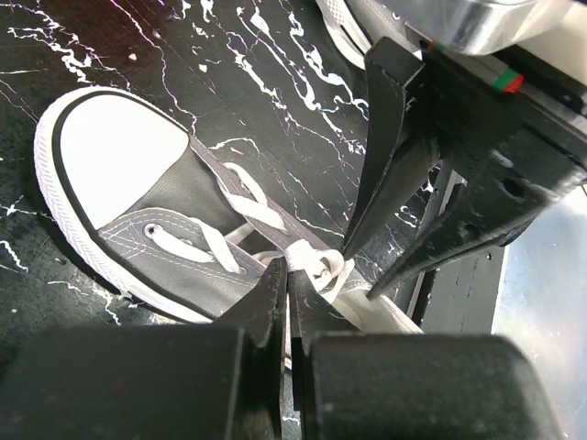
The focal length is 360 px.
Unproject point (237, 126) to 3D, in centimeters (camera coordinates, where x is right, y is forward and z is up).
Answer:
(-4.3, 26.7, 7.2)

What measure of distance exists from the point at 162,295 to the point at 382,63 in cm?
15.1

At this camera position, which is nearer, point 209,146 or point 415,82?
point 415,82

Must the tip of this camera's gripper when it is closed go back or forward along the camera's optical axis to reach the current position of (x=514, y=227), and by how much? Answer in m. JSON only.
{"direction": "back", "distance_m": 0.026}

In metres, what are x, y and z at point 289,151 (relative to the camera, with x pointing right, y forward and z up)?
(-0.004, 0.294, 0.059)

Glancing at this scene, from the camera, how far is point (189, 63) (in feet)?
0.832

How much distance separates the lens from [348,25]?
1.135ft

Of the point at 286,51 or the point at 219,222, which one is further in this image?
the point at 286,51

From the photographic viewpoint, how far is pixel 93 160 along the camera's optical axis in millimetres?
165

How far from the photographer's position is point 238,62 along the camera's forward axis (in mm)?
280

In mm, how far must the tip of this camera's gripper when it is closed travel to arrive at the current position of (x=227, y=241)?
48

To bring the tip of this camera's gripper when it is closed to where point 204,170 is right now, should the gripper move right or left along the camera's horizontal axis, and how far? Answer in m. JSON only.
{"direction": "left", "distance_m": 0.047}

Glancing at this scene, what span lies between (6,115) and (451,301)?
1.335ft

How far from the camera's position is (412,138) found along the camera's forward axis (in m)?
0.149

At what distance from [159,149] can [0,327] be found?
0.111 metres

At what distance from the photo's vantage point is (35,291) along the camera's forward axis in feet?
0.575

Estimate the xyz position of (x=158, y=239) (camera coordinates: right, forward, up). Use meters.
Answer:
(-0.067, 0.175, -0.008)

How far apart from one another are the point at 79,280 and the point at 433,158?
0.194m

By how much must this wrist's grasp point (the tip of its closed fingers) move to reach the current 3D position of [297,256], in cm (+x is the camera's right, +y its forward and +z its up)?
(0.3, -1.6, 0.7)

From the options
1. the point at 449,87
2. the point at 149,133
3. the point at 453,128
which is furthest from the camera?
the point at 149,133

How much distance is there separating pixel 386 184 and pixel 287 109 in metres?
0.166

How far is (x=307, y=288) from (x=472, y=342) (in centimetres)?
7.9

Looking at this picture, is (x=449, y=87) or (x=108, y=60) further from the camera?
(x=108, y=60)

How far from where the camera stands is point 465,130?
13.8 centimetres

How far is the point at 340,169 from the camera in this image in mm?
328

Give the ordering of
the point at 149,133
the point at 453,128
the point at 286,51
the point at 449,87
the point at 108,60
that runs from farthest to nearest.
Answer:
1. the point at 286,51
2. the point at 108,60
3. the point at 149,133
4. the point at 453,128
5. the point at 449,87

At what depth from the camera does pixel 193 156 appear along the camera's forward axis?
19.0 cm
